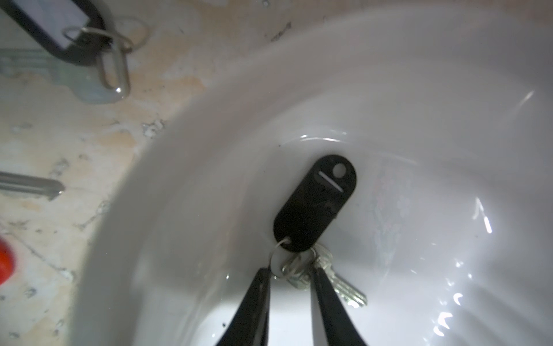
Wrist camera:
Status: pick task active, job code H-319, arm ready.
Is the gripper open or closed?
Slightly open
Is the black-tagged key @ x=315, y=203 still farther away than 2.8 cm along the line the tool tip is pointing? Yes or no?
no
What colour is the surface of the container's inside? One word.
White
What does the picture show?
Dark gripper fingers reach towards keys with a black tag inside a white bowl, with a few other items on the surface outside it.
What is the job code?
The job code is H-319.
